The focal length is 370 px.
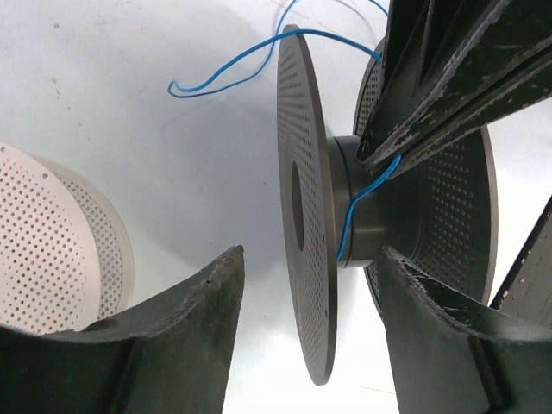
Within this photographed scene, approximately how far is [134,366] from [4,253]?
23.9cm

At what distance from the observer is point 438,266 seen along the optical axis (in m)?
0.164

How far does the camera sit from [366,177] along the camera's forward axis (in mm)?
176

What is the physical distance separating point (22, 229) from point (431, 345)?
0.260 m

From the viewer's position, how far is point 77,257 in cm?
25.1

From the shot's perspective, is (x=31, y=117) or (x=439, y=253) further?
(x=31, y=117)

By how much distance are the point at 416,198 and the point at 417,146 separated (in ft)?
0.214

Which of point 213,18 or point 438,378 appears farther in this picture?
point 213,18

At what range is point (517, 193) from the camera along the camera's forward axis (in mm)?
337

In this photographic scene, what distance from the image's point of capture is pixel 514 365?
0.152 ft

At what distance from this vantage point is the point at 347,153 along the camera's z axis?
0.598 ft

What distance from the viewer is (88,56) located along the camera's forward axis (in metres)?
0.329

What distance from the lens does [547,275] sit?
32.9 cm

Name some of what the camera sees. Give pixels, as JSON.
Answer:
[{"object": "blue cable", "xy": [348, 216]}]

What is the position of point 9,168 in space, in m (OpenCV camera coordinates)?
(-0.169, -0.025, 0.254)

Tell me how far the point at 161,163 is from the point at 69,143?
75 millimetres

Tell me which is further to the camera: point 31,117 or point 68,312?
point 31,117

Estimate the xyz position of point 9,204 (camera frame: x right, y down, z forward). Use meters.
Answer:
(-0.168, -0.001, 0.252)
